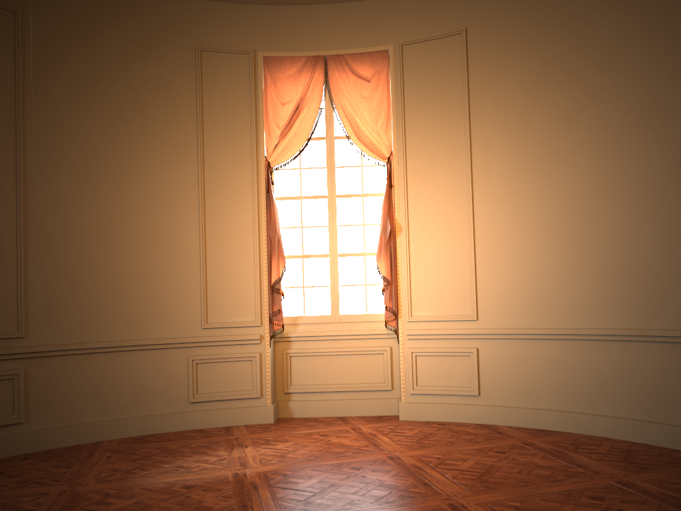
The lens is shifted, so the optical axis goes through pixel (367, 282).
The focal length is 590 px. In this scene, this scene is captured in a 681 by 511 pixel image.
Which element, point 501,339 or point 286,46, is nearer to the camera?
point 501,339

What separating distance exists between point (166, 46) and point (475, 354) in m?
4.23

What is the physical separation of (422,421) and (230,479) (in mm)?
2265

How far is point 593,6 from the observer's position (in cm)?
495

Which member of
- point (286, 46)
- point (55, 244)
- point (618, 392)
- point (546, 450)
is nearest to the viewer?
point (546, 450)

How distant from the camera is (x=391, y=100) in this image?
19.5ft

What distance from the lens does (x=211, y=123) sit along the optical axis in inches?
232

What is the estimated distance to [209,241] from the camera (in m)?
5.84

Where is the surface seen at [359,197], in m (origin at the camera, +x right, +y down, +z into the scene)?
(-0.09, -0.90, 6.20)

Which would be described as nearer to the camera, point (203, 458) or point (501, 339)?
point (203, 458)

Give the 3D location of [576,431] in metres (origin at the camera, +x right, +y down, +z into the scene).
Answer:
(1.78, 1.26, 5.01)

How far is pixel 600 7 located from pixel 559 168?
1.33m

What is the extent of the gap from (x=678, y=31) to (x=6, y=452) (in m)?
6.19

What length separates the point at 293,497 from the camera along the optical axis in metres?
3.57

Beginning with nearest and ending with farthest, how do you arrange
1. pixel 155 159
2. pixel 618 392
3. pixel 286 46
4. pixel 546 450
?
pixel 546 450 → pixel 618 392 → pixel 155 159 → pixel 286 46

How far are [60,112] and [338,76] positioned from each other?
265 cm

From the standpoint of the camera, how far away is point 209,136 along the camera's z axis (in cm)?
589

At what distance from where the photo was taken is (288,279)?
6.20m

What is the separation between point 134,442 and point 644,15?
5524mm

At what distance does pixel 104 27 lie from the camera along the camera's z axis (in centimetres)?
552

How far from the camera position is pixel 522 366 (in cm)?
536

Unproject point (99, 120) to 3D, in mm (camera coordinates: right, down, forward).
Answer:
(-2480, -1496, 5450)

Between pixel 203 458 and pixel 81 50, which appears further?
pixel 81 50
